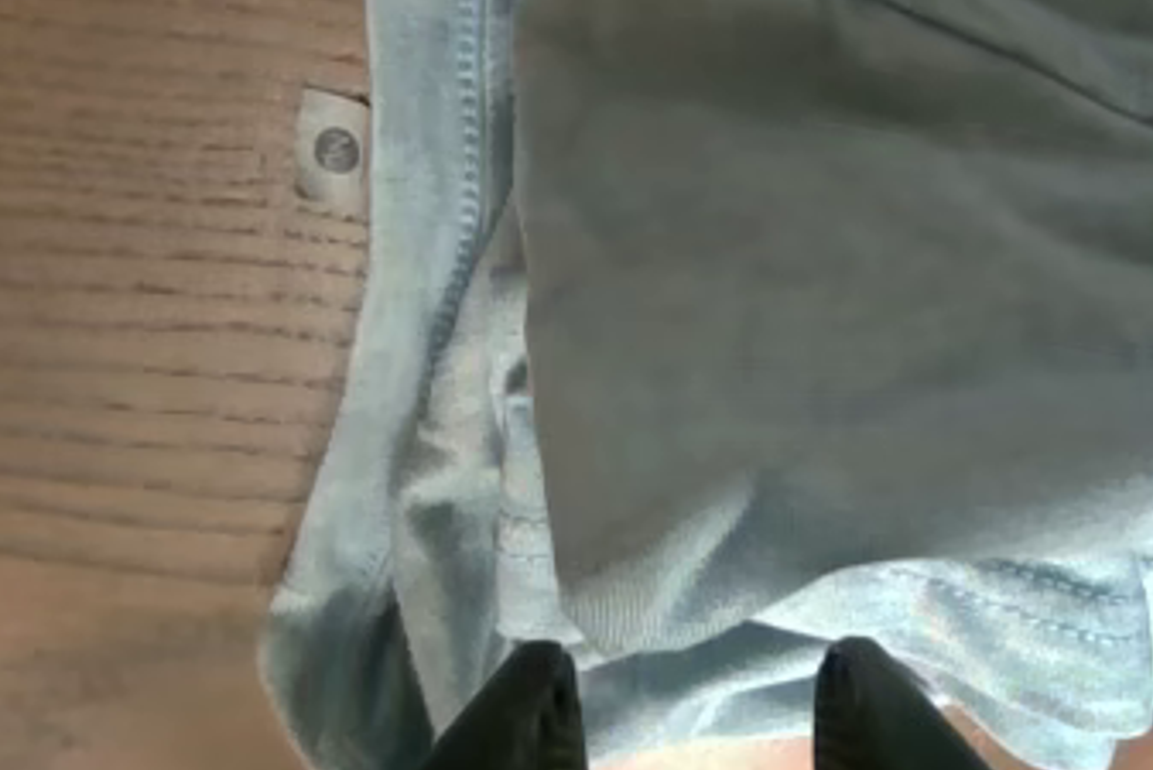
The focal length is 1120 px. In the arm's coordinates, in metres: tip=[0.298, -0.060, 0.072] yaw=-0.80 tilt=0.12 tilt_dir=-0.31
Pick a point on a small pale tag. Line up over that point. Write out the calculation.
Small pale tag: pixel (333, 142)
Going straight down, the gripper lands at: (647, 386)
Error right in the image ≈ -0.043 m
Error up in the image ≈ 0.028 m
Image right, in the arm's axes = (cos(yaw), sin(yaw)) = (cos(-0.80), sin(-0.80)) = (0.697, -0.717)
Image up, in the arm's axes = (-sin(yaw), cos(yaw)) = (0.717, 0.697)
Move = error right × image right + error up × image up = -0.043 × (0.697, -0.717) + 0.028 × (0.717, 0.697) = (-0.010, 0.050) m
Target = tip + move = (0.298, -0.060) + (-0.010, 0.050) = (0.288, -0.010) m
Distance to move = √((-0.010)² + 0.050²) = 0.051 m
Lined up already (within 0.02 m)? 0.051 ≥ 0.02, so no
